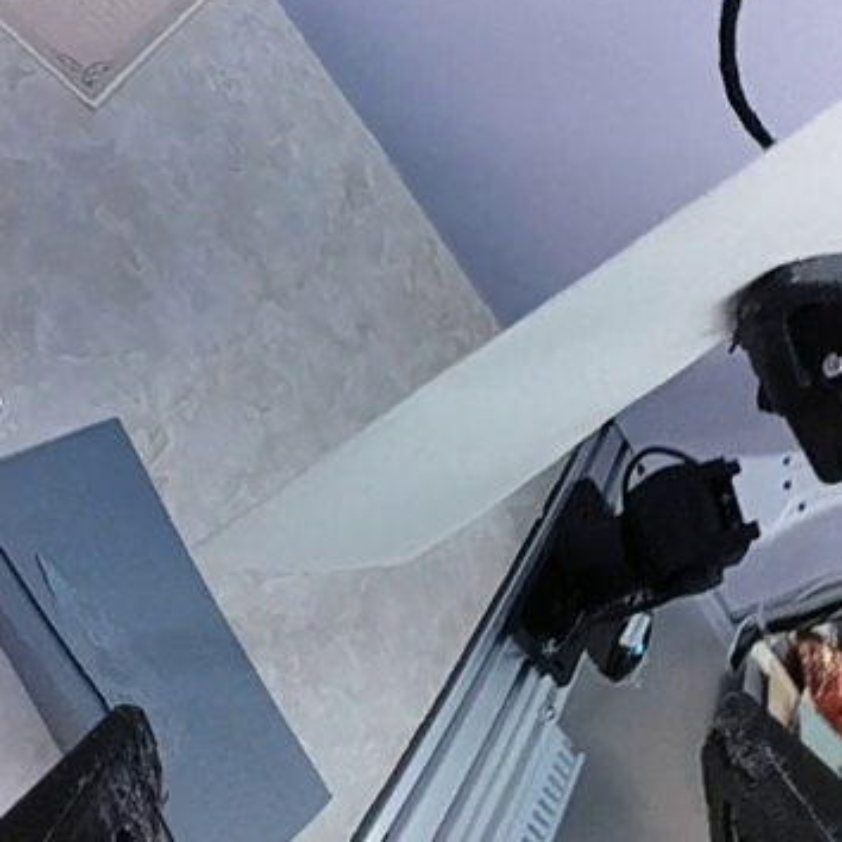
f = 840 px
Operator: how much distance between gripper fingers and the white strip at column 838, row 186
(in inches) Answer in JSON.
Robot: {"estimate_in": 5.7}
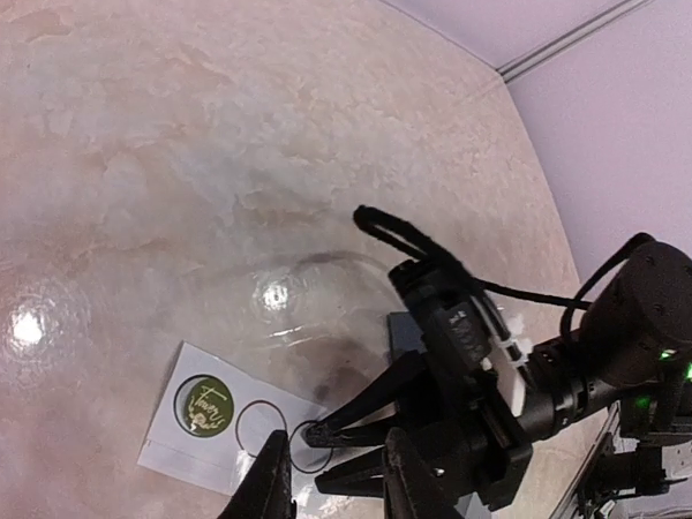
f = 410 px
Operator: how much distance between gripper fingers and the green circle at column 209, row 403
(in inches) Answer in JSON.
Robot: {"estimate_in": 4.7}
